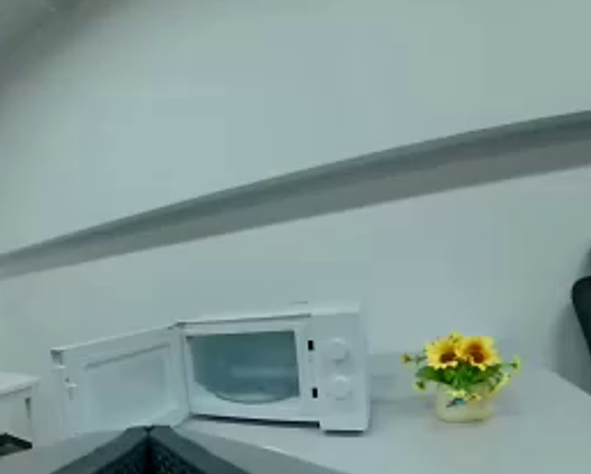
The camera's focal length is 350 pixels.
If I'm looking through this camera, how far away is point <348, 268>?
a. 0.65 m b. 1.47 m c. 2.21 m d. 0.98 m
b.
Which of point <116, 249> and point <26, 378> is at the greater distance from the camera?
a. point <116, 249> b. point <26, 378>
a.
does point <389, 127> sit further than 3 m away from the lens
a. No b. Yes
a.
